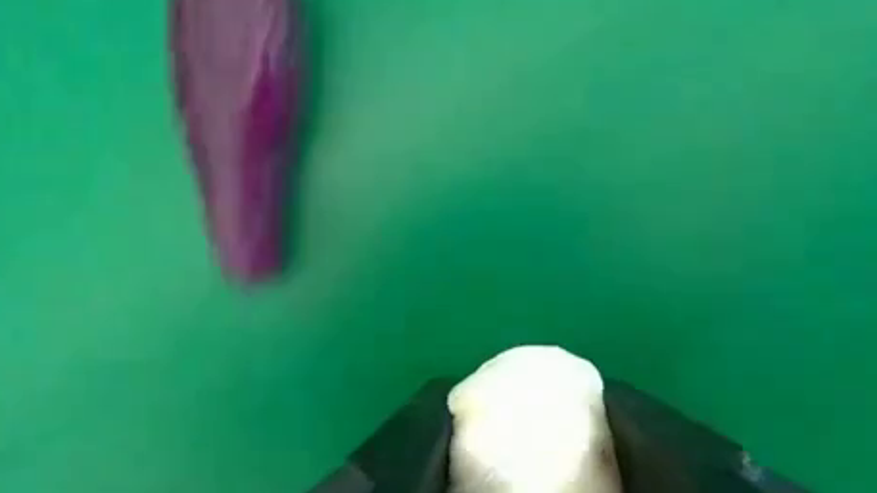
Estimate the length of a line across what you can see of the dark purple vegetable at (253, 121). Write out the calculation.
True size ≈ 2.0 cm
Edge pixels: (183, 121), (302, 121)
Apparent size = 302 − 183 = 119 px
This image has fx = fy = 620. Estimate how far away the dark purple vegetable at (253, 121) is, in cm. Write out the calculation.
Distance = focal length × true size ÷ apparent size = 620 × 2.0 ÷ 119 = 10.4 cm
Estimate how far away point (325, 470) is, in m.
0.127
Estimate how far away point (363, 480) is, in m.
0.069
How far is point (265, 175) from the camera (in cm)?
10.8
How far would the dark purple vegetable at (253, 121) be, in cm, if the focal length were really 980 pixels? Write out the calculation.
Distance = focal length × true size ÷ apparent size = 980 × 2.0 ÷ 119 = 16.5 cm
